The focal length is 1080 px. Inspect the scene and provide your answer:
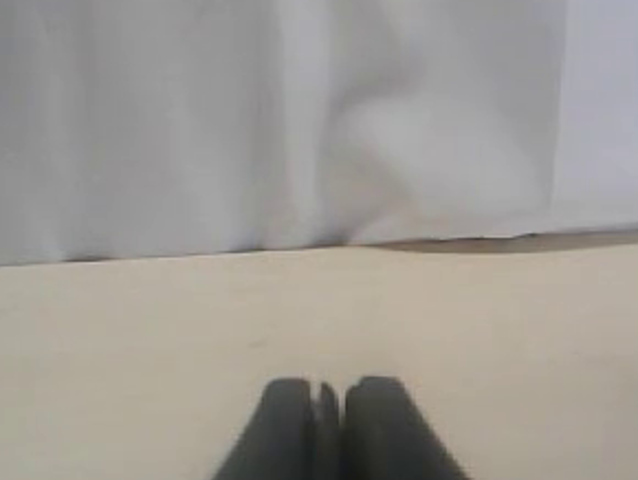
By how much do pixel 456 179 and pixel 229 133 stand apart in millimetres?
149

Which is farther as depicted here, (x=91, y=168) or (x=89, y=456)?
(x=91, y=168)

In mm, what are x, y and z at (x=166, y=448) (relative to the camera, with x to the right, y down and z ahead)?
(-74, 100, 529)

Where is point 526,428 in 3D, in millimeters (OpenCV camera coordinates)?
(102, 92, 531)

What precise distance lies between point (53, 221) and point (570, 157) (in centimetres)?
34.0

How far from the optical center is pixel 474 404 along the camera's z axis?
0.553 metres

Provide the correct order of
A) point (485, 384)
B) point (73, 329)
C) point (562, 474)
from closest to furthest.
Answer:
point (562, 474), point (485, 384), point (73, 329)

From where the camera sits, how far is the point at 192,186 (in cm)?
70.9

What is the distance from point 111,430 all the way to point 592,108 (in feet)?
1.164

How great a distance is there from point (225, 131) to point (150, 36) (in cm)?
7.5

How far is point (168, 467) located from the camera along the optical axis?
51.4 centimetres

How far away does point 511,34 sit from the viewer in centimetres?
65.8

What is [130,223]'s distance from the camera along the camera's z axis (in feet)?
2.363

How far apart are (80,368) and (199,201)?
0.511 feet

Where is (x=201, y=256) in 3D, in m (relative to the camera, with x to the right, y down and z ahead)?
(-0.079, 0.011, 0.732)

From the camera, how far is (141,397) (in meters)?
0.572

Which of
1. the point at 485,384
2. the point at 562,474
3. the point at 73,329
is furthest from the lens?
the point at 73,329

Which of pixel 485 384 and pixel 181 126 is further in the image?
pixel 181 126

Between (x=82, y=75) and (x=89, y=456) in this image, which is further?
(x=82, y=75)

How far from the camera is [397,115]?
68.3 centimetres

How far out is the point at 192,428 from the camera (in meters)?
0.544

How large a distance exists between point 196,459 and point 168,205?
23.5 cm

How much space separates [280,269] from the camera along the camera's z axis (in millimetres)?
706
